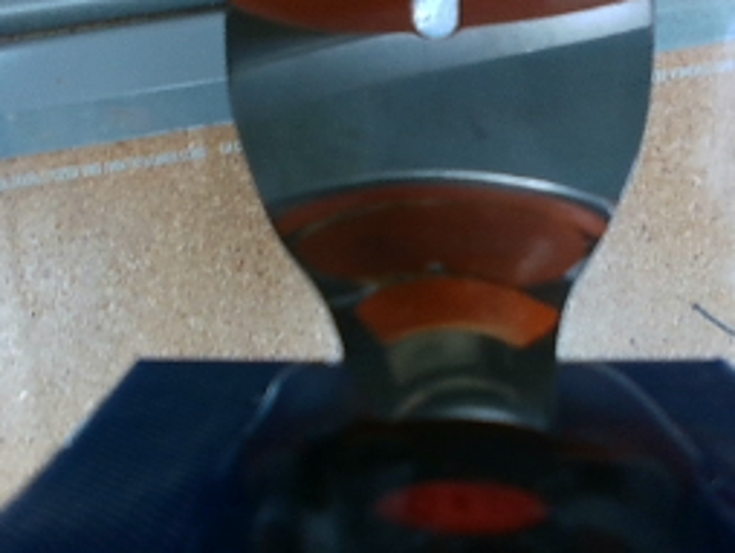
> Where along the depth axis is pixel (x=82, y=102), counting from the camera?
181 millimeters
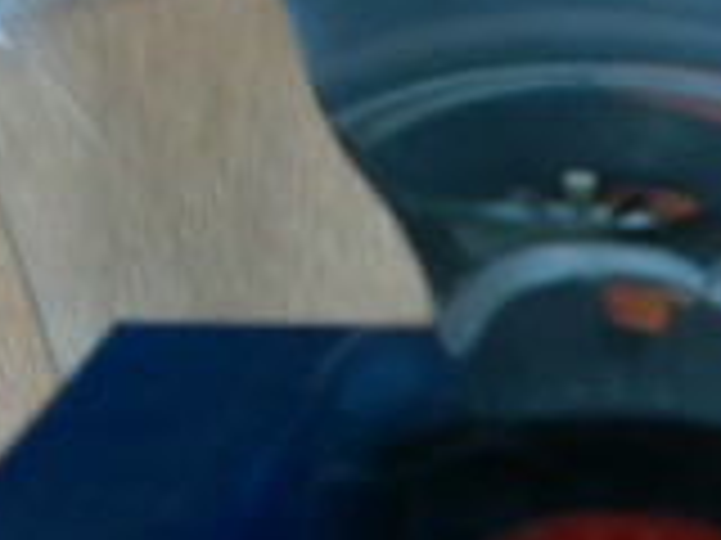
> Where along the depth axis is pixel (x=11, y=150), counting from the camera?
306 millimeters
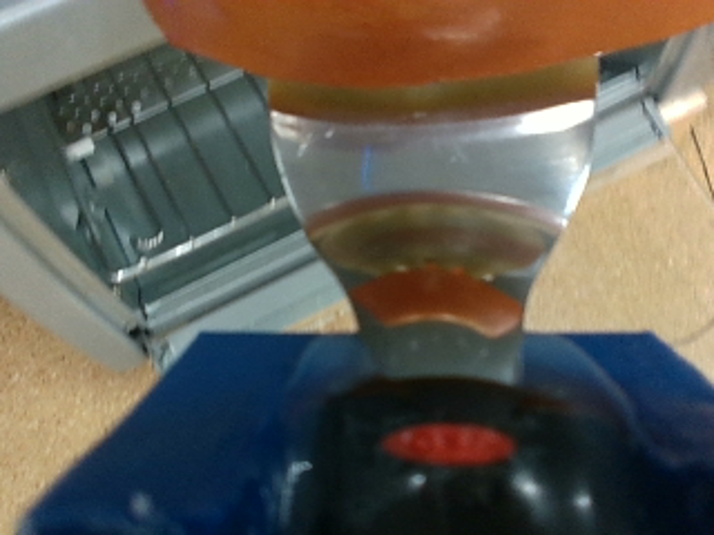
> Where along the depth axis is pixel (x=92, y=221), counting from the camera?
284 millimeters
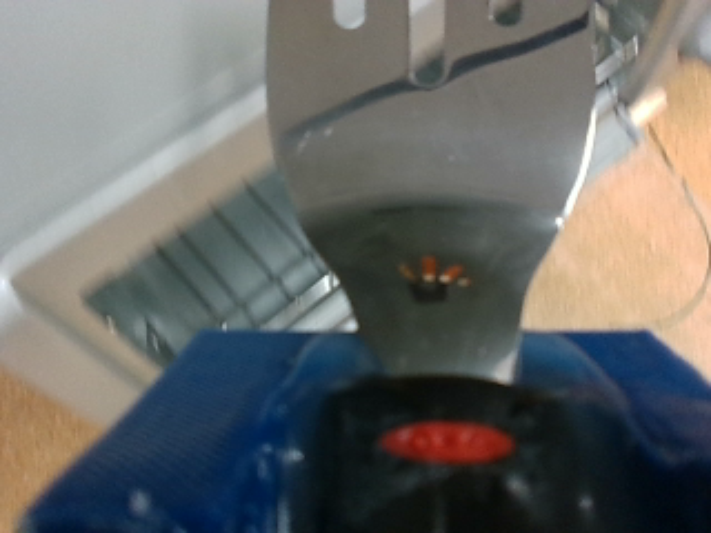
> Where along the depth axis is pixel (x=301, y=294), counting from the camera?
286 millimeters
